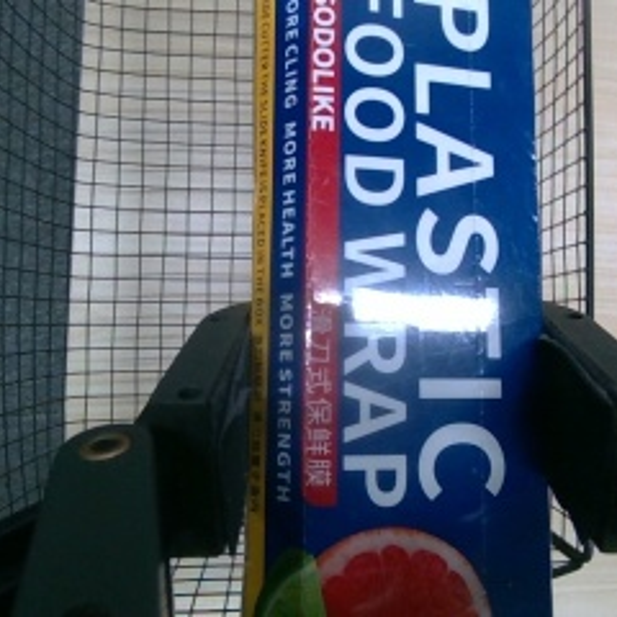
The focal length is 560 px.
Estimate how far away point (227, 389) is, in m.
0.073
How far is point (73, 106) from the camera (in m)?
0.341
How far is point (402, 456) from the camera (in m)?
0.076
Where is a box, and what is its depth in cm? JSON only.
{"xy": [399, 497], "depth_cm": 7.5}
